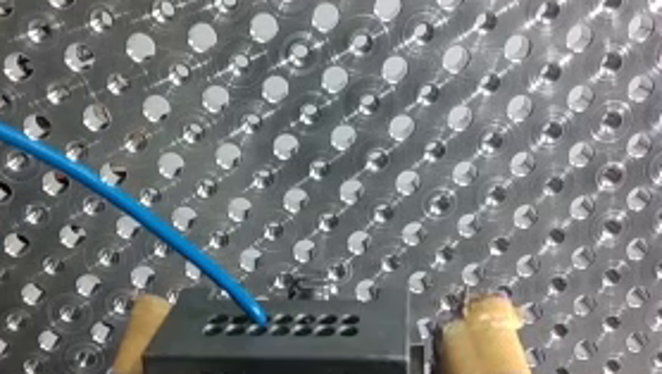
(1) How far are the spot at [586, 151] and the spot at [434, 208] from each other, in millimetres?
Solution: 56 millimetres
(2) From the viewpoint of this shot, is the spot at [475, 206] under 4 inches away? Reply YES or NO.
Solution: NO
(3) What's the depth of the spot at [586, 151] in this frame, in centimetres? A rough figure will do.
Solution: 26 centimetres
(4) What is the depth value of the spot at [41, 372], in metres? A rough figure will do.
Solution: 0.27 metres
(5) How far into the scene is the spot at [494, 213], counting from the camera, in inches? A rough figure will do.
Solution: 10 inches
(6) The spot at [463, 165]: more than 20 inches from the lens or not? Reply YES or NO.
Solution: NO
